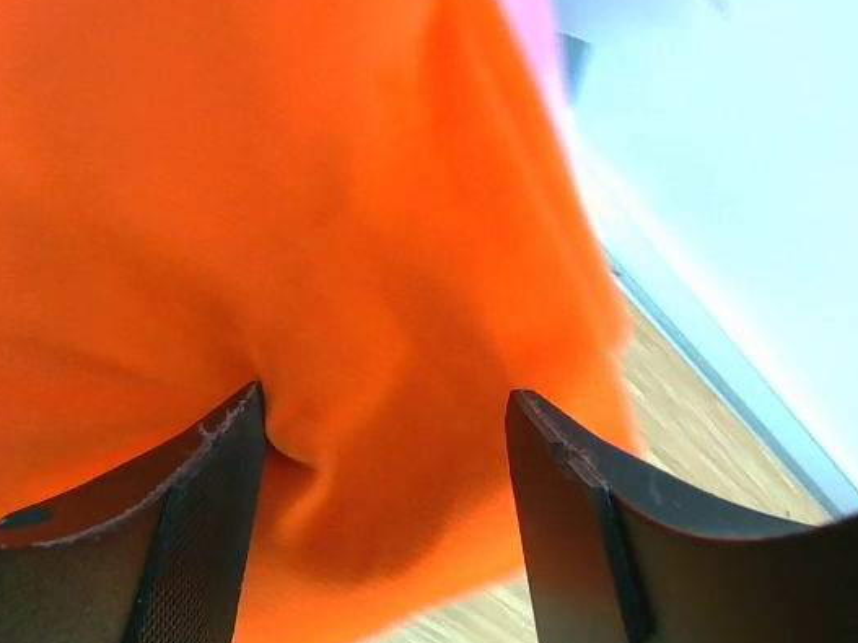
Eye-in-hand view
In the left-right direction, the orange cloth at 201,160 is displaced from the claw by 3.9cm left.
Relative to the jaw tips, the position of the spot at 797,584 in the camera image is lower.
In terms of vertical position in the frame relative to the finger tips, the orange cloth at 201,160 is further up.
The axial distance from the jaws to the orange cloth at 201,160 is 2.8cm.
